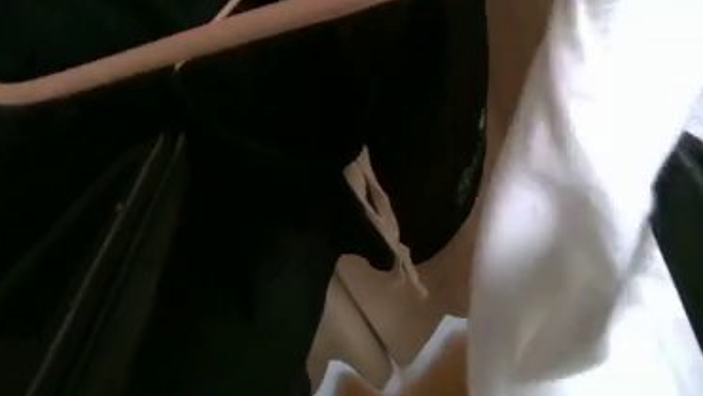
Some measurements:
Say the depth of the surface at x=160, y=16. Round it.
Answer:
about 12 in
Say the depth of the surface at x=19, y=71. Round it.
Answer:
about 9 in
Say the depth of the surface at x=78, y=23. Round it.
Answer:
about 10 in
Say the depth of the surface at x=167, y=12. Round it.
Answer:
about 13 in
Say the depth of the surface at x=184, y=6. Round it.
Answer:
about 13 in
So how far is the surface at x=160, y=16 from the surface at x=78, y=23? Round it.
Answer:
about 3 in
